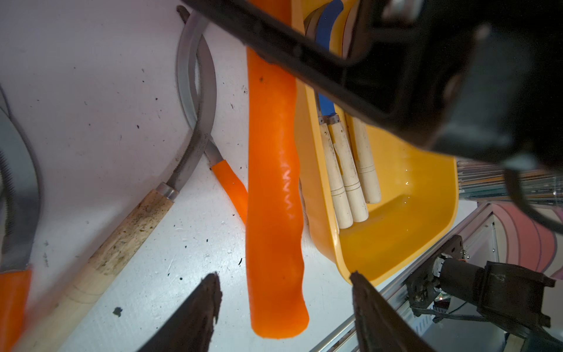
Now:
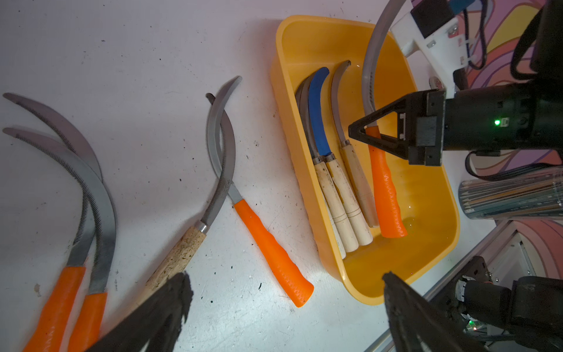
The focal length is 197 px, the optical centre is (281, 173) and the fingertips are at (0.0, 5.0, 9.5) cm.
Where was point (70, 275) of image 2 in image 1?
out of view
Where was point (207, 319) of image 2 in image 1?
[175, 297]
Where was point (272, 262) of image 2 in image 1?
[256, 237]
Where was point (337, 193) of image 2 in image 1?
[337, 163]
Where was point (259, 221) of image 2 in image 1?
[243, 189]
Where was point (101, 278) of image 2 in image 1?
[18, 251]
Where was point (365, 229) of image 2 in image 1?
[362, 205]
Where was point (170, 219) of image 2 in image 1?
[123, 178]
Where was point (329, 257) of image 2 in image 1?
[321, 232]
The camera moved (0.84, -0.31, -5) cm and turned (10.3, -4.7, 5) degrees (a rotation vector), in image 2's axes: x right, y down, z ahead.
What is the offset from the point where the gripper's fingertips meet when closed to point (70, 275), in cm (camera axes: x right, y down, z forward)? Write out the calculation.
Same point in image 1: out of view, so can't triangulate
Estimated depth ≈ 17.8 cm
Right of the camera ≈ -19.2 cm
Down from the camera ≈ 8.7 cm
From the fingertips = (right, down, depth) - fingertips = (-19.2, 8.7, 17.8) - (0.0, 5.0, 9.5) = (-19.2, 3.7, 8.3) cm
Would the fingertips close on that exact spot? no
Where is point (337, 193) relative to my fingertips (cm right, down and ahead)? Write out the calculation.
Same point in image 1: (337, 163)
Lens distortion: small
Corrected for the turn = (337, 163) rotated by (-10.3, 4.7, -5) degrees = (356, 193)
Parallax in x = 356 - 337 = 19 px
Pixels from centre = 356 - 281 = 75 px
Depth = (focal length * move right - pixels from centre * move ahead) / parallax = (197 * 0.84 - 75 * (-5)) / 19 = (165.48 - (-375)) / 19 = 540.48 / 19 = 28.4 cm
Right of the camera = (x - centre x) * depth / focal length = (337 - 281) * 28.4 / 197 = 8.1 cm
Down from the camera = (y - centre y) * depth / focal length = (193 - 173) * 28.4 / 197 = 2.9 cm
From the fingertips = (right, down, depth) - fingertips = (8.1, 2.9, 28.4) - (0.0, 5.0, 9.5) = (8.1, -2.1, 18.9) cm
Would the fingertips close on that exact spot? no
